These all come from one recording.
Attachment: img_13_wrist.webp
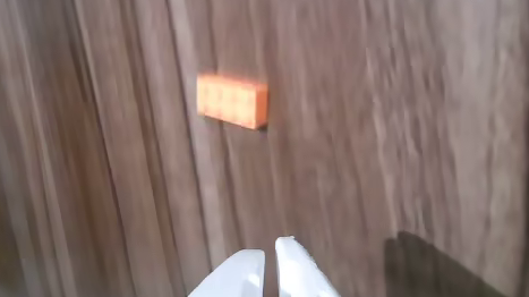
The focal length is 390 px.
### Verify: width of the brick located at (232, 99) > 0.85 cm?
yes

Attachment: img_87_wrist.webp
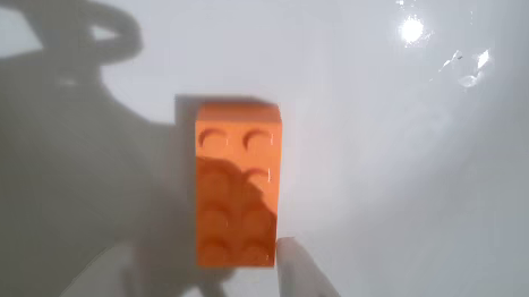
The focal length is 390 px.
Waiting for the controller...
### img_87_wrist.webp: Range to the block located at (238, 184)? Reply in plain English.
It's 8.5 cm away.

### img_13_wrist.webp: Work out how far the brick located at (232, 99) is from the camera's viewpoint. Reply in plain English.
16.5 cm from the camera.

